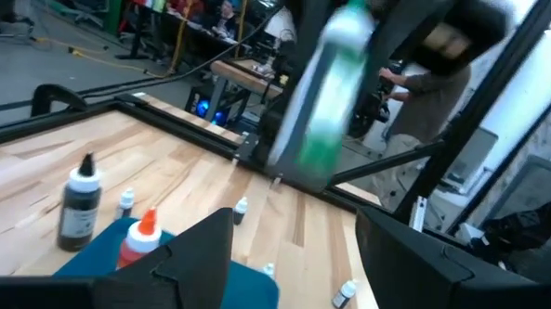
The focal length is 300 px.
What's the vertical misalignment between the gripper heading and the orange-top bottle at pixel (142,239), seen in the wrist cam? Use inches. Down: 3.6 in.
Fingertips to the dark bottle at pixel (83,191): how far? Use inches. Approx. 11.1 in.
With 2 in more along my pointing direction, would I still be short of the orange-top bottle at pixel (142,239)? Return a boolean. True
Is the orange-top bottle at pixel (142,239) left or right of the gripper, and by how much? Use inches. Left: 4.8 in.
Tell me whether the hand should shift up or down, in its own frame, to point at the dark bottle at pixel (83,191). Down.
